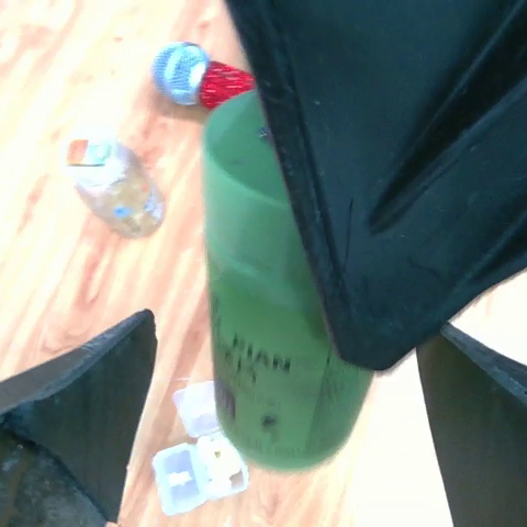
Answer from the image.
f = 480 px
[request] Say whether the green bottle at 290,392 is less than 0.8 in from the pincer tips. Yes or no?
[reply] no
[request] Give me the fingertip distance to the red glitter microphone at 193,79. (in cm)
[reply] ~30 cm
